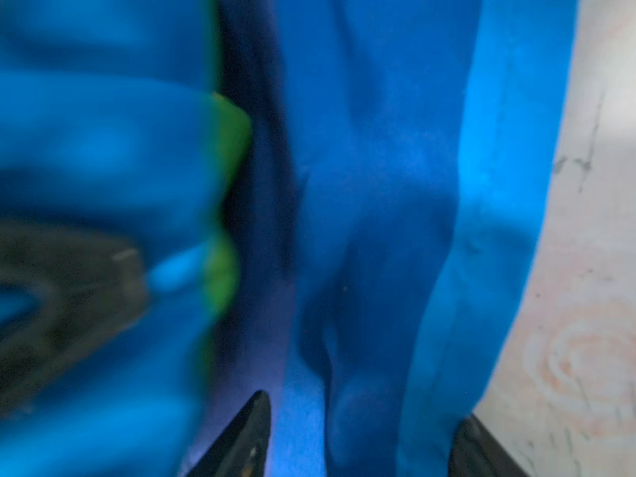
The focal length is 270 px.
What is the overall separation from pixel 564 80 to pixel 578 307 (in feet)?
0.207

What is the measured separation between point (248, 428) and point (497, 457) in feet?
0.213

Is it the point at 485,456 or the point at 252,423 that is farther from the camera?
the point at 252,423

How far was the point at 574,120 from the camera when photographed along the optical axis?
72 mm

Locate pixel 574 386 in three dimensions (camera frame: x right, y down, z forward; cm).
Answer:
(7.8, 4.2, 7.2)

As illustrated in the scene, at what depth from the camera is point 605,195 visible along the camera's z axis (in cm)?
7.0

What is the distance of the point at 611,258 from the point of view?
0.068 m

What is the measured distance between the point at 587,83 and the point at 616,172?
26 millimetres

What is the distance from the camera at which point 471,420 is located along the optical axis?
0.070 m

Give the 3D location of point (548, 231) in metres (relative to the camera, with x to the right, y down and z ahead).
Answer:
(0.072, -0.002, 0.075)

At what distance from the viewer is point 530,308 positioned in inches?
3.05

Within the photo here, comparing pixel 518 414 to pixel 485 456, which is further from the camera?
pixel 518 414

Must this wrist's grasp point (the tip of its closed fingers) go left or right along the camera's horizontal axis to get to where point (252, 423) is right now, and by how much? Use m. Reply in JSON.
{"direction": "left", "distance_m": 0.029}

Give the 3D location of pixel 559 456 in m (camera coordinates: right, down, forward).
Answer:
(0.075, 0.063, 0.073)

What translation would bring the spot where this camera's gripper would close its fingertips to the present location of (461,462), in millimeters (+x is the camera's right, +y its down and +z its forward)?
(29, 4, -25)

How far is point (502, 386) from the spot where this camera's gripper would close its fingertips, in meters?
0.053

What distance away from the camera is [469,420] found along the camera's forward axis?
70 millimetres

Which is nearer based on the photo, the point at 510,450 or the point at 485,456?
the point at 485,456

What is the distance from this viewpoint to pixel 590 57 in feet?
0.233

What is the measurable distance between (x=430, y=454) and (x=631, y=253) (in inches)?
3.30

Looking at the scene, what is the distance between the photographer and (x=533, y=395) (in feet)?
0.252

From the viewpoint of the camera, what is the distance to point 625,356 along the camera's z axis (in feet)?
0.216

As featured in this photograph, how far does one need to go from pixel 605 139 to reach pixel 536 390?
74 mm

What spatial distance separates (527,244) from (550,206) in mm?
13
